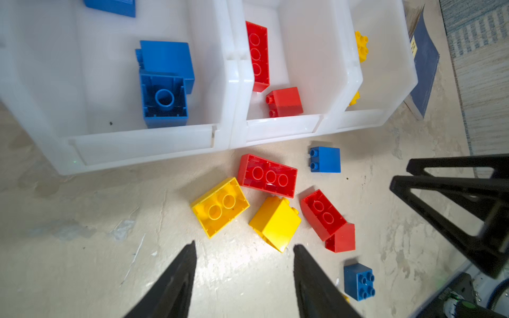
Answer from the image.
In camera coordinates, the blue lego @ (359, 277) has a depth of 230 mm.
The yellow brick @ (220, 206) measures 47 mm across.
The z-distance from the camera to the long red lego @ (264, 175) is 190 mm.
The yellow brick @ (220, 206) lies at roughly 166 mm from the camera.
